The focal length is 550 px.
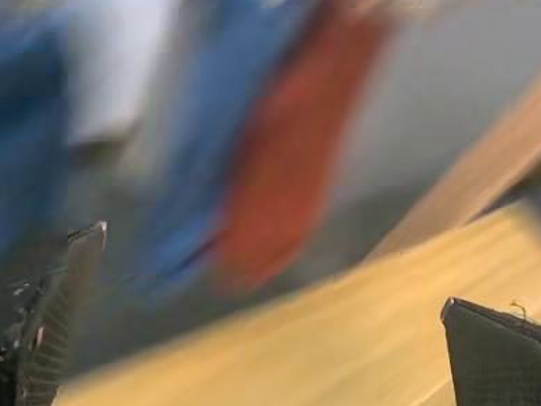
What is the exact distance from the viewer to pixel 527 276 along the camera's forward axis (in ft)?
1.489

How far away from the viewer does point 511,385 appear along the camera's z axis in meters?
0.085

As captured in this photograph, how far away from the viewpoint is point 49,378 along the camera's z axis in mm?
74

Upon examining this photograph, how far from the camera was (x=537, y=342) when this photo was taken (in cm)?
8.3

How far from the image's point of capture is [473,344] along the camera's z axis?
99 mm

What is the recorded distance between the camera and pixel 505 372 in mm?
87

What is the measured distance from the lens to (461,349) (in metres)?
0.103

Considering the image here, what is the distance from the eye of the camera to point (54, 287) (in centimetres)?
7.2
